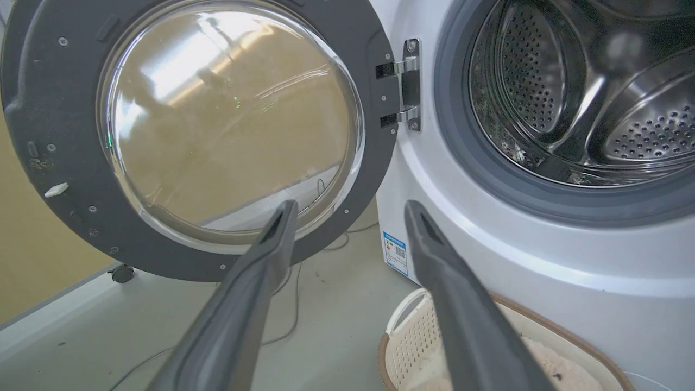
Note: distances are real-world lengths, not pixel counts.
distance between the spot at pixel (x=241, y=112) and the spot at pixel (x=613, y=21):
68.2 cm.
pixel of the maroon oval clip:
No maroon oval clip in view.
depth reading for the spot at pixel (x=438, y=115):
41.7 cm.
door pixel:
(x=163, y=124)
